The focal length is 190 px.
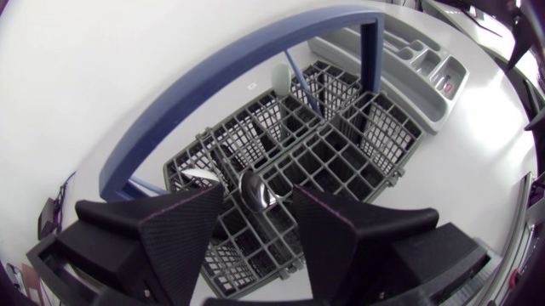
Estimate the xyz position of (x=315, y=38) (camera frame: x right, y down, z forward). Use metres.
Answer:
(0.106, -0.207, 0.352)

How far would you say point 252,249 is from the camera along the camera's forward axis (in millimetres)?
121

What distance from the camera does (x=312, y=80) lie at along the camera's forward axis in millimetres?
193

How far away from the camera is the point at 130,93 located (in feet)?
1.593

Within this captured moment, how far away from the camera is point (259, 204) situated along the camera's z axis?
0.124 metres

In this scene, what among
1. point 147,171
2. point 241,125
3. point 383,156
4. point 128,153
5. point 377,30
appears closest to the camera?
point 128,153

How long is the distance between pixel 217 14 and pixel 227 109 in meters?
0.350

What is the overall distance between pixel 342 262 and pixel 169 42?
2.001 ft

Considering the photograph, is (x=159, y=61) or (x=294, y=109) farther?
(x=159, y=61)

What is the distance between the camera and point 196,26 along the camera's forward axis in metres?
0.484

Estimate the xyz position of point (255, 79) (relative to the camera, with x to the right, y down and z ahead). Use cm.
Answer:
(-2.1, -13.1, 41.2)

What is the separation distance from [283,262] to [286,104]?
0.142 m

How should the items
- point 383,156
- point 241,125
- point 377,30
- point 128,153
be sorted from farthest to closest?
point 241,125, point 383,156, point 377,30, point 128,153

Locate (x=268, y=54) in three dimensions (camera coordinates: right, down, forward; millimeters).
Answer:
(2, -34, 74)

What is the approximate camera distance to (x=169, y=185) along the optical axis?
0.165m

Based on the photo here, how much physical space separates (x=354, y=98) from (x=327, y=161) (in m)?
0.068

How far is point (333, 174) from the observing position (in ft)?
0.437

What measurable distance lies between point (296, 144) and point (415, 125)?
11.2cm

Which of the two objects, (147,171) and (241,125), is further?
(147,171)

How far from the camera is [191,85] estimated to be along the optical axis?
69 millimetres

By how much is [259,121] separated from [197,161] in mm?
70

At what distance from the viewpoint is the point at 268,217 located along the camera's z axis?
128 mm

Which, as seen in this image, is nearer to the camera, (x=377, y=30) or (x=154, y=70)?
(x=377, y=30)
